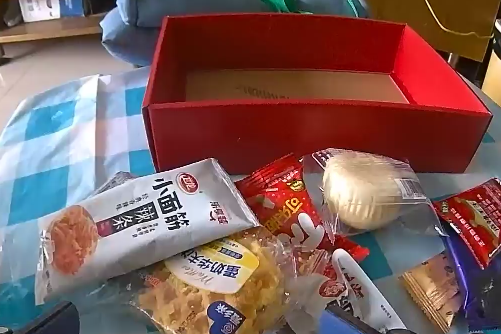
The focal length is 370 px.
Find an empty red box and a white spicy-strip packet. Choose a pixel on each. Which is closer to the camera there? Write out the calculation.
Empty red box: pixel (317, 136), depth ~ 26.2 cm
White spicy-strip packet: pixel (143, 225), depth ~ 21.9 cm
Depths: 21.9 < 26.2
Answer: white spicy-strip packet
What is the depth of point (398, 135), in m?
0.257
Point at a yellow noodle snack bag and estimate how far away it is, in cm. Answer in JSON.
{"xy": [218, 305], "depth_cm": 18.1}
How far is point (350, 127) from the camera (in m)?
0.254
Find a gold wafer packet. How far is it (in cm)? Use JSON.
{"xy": [432, 295], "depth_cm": 21.0}
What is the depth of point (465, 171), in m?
0.287
